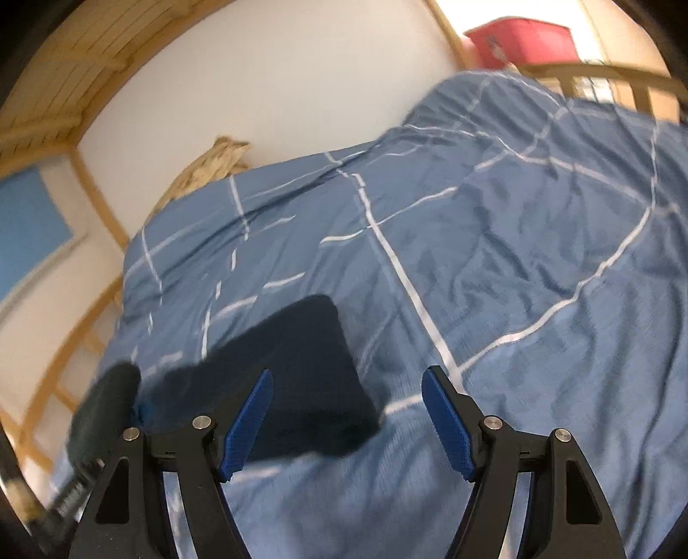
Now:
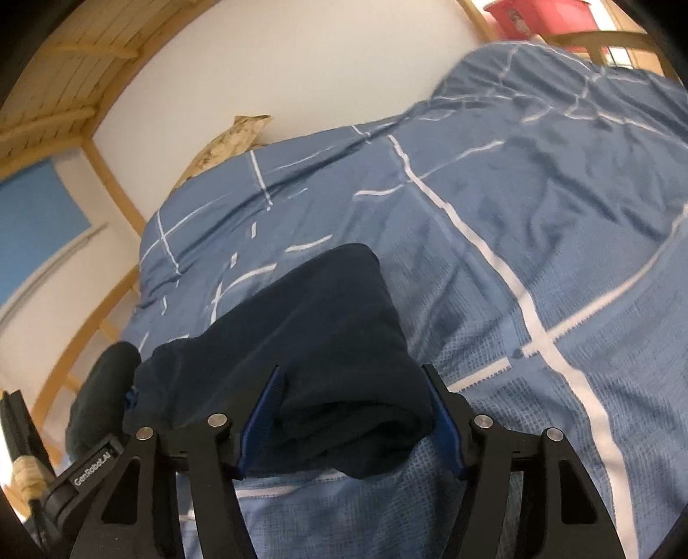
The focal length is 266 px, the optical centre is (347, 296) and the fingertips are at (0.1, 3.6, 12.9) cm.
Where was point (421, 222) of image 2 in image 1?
[372, 271]
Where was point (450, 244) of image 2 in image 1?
[392, 293]
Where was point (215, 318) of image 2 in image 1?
[207, 343]
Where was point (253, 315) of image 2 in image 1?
[246, 348]
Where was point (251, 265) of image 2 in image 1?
[235, 297]
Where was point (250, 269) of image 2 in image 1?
[234, 300]
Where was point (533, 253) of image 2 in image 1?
[451, 308]
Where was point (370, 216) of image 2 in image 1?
[334, 260]
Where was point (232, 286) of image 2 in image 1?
[219, 314]
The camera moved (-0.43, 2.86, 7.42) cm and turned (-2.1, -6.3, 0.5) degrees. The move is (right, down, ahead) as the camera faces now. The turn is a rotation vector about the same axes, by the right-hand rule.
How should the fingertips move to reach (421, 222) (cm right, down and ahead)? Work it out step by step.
Match in image 1: (372, 271)
Lens distortion: too large to triangulate
Depth by eye ~ 24.1 cm
Right of the camera ~ 7.1 cm
Down from the camera ~ -7.0 cm
From the fingertips = (right, down, depth) - fingertips = (7.1, -7.0, 24.1) - (0.1, 3.6, 12.9) = (7.0, -10.6, 11.2) cm
Is that point where the fingertips would close? no
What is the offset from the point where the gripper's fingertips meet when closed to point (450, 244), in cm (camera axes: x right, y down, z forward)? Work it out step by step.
Match in image 1: (392, 293)
Lens distortion: too large to triangulate
Depth by eye ~ 20.0 cm
Right of the camera ~ 8.3 cm
Down from the camera ~ -4.2 cm
From the fingertips = (right, down, depth) - fingertips = (8.3, -4.2, 20.0) - (0.1, 3.6, 12.9) = (8.2, -7.8, 7.1) cm
Is that point where the fingertips would close? no
